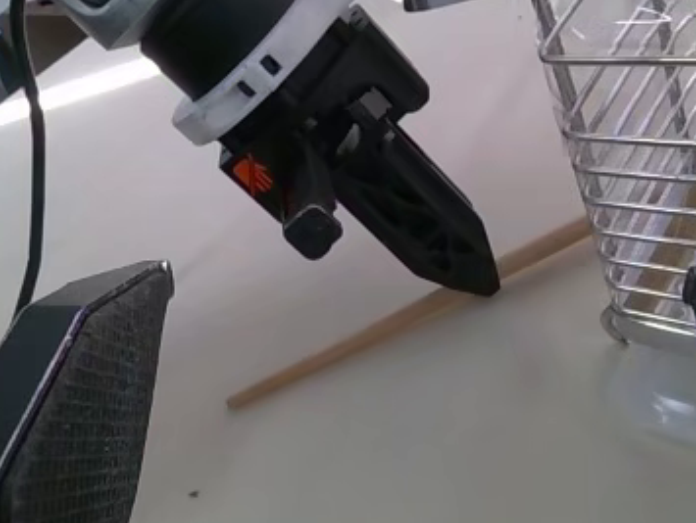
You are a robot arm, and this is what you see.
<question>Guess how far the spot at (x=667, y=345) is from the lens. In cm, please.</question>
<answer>22.4</answer>
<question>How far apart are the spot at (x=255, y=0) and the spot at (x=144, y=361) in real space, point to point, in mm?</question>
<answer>150</answer>
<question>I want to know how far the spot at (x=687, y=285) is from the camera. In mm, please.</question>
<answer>106</answer>
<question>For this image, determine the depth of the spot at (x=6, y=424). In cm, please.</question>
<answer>6.2</answer>
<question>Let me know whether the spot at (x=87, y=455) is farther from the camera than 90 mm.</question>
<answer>no</answer>
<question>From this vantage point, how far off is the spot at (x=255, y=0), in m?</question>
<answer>0.214</answer>
